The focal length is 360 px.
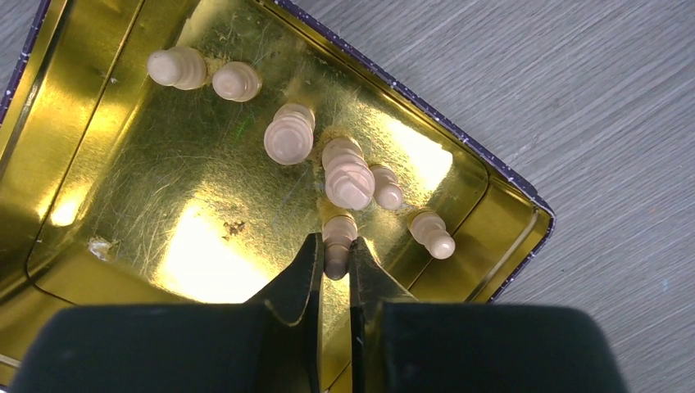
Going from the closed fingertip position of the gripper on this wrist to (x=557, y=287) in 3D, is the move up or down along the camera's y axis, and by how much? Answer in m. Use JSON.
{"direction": "down", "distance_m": 0.032}

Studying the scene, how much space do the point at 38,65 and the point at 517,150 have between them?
189 millimetres

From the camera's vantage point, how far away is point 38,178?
5.38 inches

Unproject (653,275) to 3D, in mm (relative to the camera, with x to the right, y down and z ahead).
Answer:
(182, 44, 206)

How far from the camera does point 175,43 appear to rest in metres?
0.143

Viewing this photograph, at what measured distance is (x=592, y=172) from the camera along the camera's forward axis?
18.1 cm

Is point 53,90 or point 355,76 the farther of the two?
point 355,76

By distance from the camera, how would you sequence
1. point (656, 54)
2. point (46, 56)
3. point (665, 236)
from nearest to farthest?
point (46, 56) → point (656, 54) → point (665, 236)

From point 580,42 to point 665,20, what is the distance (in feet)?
0.128

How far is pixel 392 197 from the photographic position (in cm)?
14.3

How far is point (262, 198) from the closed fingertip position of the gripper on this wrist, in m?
0.044

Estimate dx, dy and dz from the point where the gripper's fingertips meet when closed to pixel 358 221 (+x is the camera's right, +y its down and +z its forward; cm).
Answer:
(1.1, -0.8, 2.8)

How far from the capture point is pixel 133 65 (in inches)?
5.66

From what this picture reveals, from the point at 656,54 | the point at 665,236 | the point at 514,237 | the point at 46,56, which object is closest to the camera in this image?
the point at 46,56

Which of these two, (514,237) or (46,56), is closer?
(46,56)

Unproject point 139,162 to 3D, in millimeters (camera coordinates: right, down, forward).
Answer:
(-91, -17, 158)

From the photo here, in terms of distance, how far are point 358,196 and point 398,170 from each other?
0.066 meters

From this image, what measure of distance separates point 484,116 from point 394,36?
0.056 m

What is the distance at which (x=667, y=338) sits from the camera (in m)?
0.223

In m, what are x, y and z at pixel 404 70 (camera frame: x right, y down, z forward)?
(0.027, -0.058, 0.156)

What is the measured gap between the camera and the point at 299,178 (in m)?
0.166

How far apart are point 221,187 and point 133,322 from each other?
13.8cm

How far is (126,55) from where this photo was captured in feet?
0.466

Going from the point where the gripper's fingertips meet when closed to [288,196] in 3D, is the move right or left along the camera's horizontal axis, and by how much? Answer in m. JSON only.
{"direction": "left", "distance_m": 0.023}

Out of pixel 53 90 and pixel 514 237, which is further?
pixel 514 237

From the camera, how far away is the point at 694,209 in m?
0.193

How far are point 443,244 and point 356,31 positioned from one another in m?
0.098
